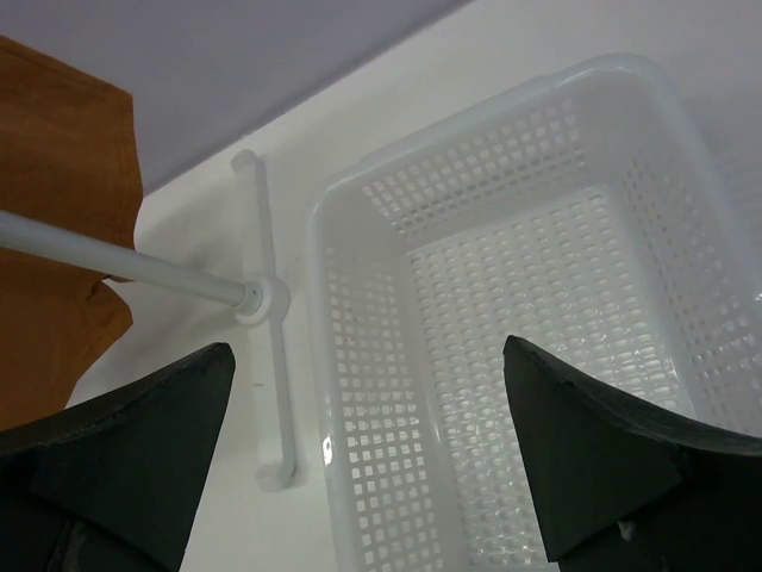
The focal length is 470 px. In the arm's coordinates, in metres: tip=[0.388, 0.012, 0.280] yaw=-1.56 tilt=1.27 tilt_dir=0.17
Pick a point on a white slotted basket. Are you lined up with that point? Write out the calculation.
White slotted basket: at (560, 215)
Going straight down, the gripper lands at: (531, 415)
Error right in the picture ~ 0.045 m
Error up in the picture ~ 0.155 m
Picture right, in the arm's axes = (cos(yaw), sin(yaw)) = (cos(-1.56), sin(-1.56)) = (0.011, -1.000)
Picture up, in the arm's axes = (-sin(yaw), cos(yaw)) = (1.000, 0.011)
Move = error right * picture right + error up * picture up = 0.045 * (0.011, -1.000) + 0.155 * (1.000, 0.011) = (0.155, -0.043) m
New position = tip + move = (0.388, 0.012) + (0.155, -0.043) = (0.543, -0.031) m
Distance to move = sqrt(0.155**2 + (-0.043)**2) = 0.161 m
Lined up (within 0.02 m)? 0.161 >= 0.02, so no
